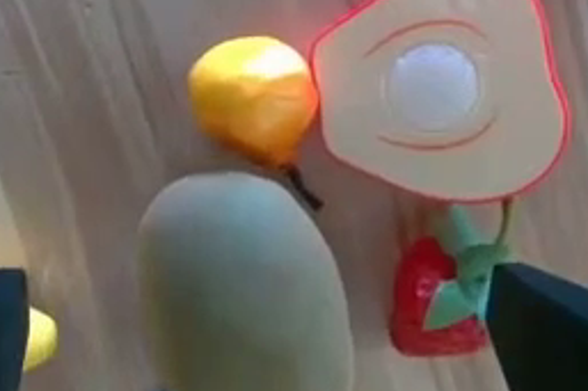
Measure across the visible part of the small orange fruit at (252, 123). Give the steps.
Real span: about 2.9 cm
Edges: (196, 126), (315, 121)
Span in pixels = sqrt((315 - 196)^2 + (126 - 121)^2) = 119 px
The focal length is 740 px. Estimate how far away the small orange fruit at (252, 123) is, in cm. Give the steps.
Depth = focal length * real span / span in pixels = 740 * 2.9 / 119 = 18.0 cm
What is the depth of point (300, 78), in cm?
17.7
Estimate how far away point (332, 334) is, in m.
0.17
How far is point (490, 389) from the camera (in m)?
0.21
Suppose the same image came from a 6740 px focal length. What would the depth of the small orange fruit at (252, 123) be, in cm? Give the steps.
Depth = focal length * real span / span in pixels = 6740 * 2.9 / 119 = 164.3 cm
